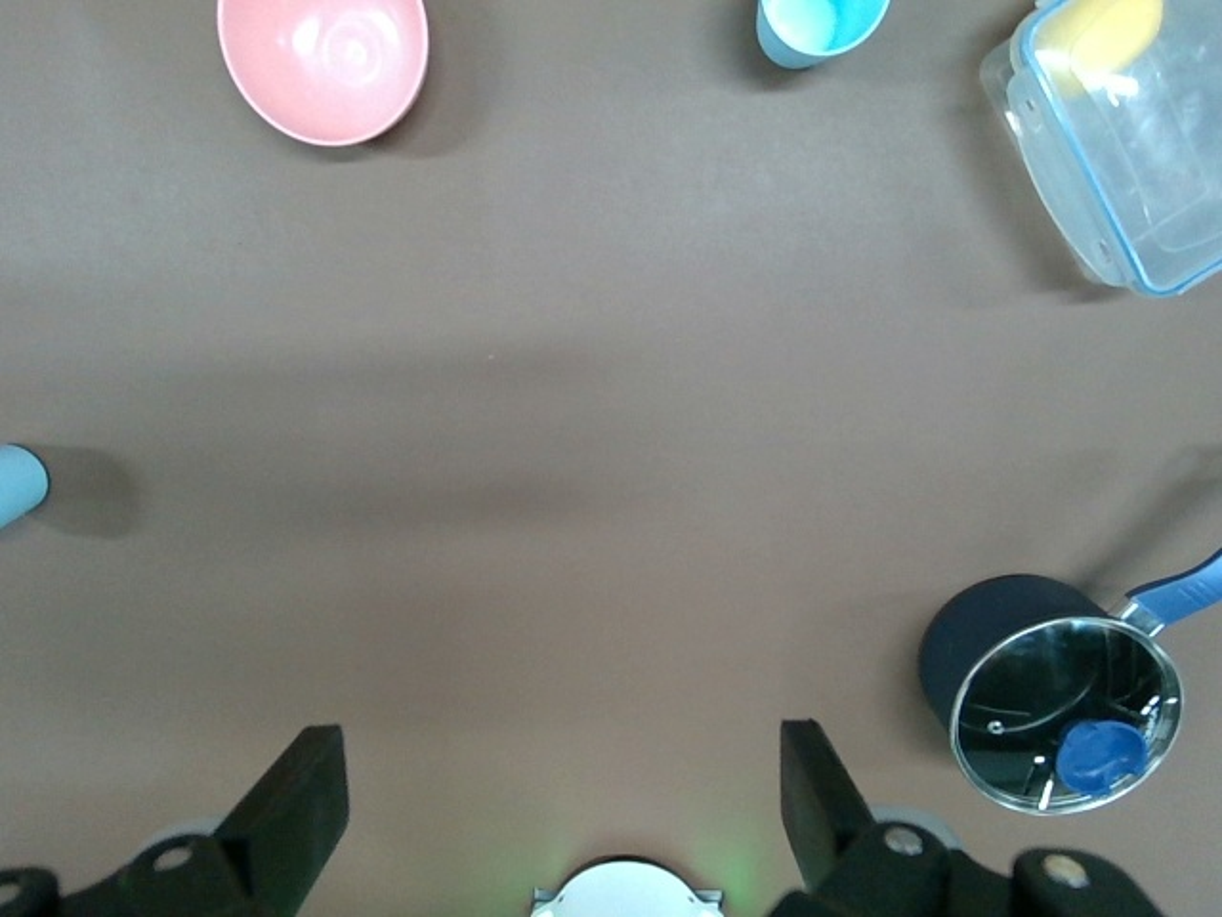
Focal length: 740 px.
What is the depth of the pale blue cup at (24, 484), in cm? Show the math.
Physical span: about 5.2 cm
Edges: (24, 449), (24, 514)
Apparent span = 514 - 449 = 65 px
Depth = focal length * physical span / apparent span = 740 * 5.2 / 65 = 59.2 cm
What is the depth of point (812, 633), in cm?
63.1
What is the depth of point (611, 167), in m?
0.529
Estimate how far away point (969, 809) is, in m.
0.680
